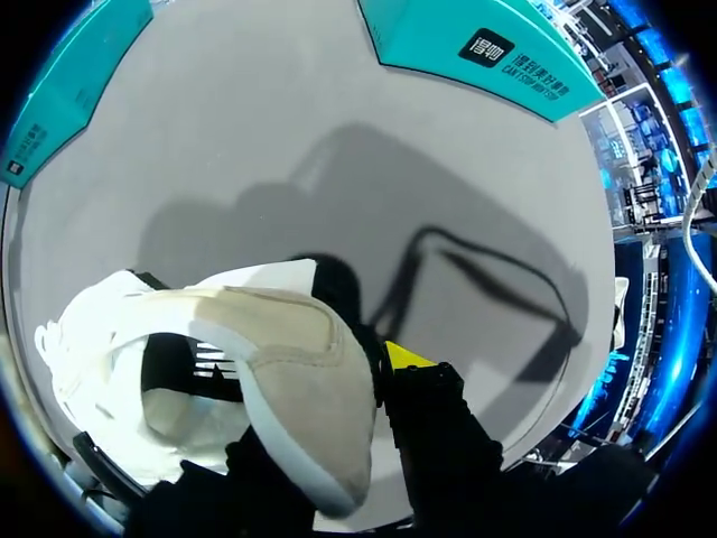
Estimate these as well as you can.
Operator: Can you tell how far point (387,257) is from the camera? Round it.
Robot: approx. 0.19 metres
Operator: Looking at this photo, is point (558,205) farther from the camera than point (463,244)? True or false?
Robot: true
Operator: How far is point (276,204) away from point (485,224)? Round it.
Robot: approx. 0.20 metres
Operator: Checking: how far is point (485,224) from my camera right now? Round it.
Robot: approx. 0.22 metres
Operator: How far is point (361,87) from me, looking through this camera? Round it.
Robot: approx. 0.20 metres
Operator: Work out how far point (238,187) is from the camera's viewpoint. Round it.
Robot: approx. 0.17 metres
